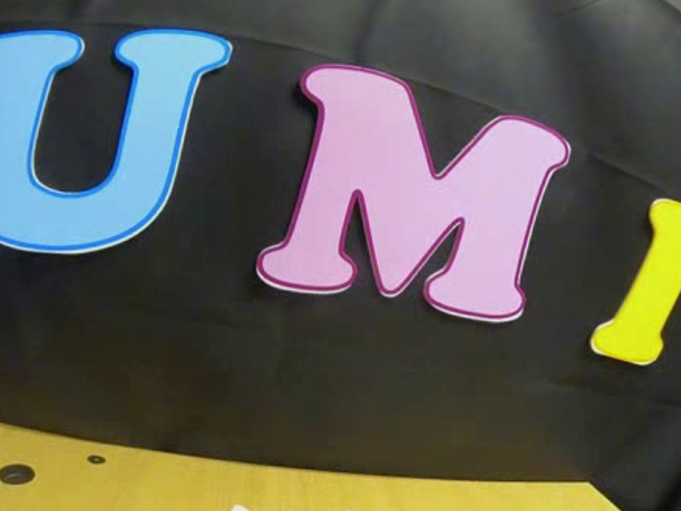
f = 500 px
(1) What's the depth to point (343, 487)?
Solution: 62.6 cm or so.
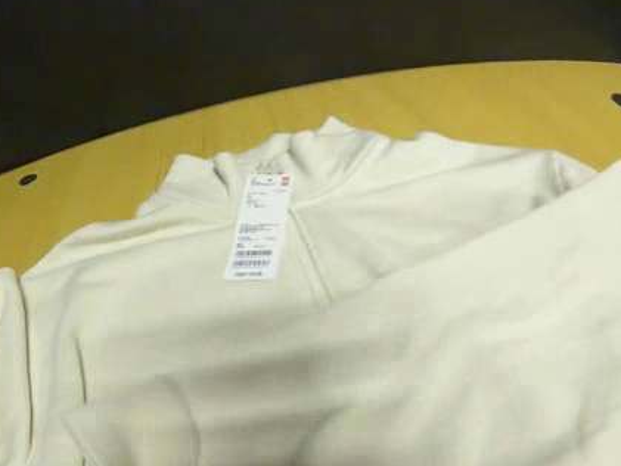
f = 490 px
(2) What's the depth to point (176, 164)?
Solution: 45.1 cm or so.
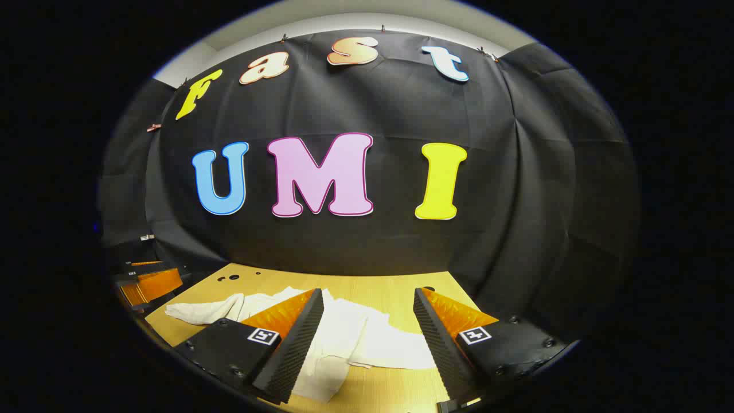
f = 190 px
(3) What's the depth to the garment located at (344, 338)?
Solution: 36.0 cm or so.
